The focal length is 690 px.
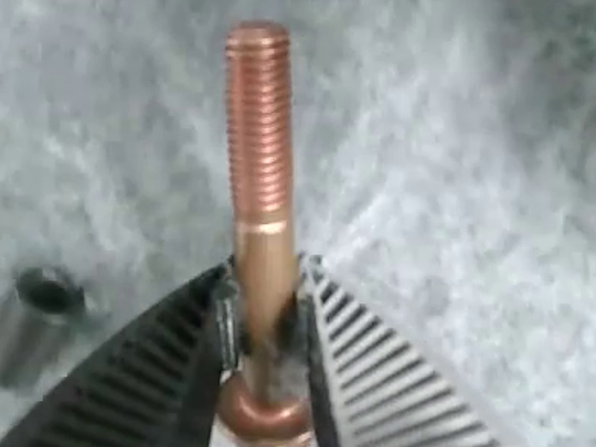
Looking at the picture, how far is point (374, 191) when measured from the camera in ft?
0.597

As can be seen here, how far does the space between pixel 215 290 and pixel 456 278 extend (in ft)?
0.309

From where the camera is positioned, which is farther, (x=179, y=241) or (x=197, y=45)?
(x=179, y=241)

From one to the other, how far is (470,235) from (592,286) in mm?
39

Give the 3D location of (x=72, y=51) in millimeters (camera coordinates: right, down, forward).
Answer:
(-54, -42, 163)

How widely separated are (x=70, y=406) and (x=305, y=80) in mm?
99

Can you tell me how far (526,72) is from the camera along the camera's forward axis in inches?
6.52

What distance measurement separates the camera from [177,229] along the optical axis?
0.616 feet

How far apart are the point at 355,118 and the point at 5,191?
0.095 m

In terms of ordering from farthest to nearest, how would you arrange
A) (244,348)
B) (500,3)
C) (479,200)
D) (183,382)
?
(479,200) → (500,3) → (244,348) → (183,382)

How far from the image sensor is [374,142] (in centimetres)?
17.5

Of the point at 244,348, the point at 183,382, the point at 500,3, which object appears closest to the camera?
the point at 183,382

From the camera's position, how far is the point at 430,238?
189 mm

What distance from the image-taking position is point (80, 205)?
18.4 cm

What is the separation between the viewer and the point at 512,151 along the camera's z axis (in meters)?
0.176

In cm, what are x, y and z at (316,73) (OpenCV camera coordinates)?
(0.4, -3.6, 16.5)

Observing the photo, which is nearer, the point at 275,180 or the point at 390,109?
the point at 275,180

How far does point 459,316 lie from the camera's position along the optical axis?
0.661 ft

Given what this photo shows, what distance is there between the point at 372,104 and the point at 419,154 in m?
0.019

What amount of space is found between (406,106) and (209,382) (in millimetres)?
89

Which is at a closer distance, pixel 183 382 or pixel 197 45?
pixel 183 382

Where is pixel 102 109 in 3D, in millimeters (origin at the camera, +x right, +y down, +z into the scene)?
(-49, -29, 170)

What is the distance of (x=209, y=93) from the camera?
16.8 centimetres
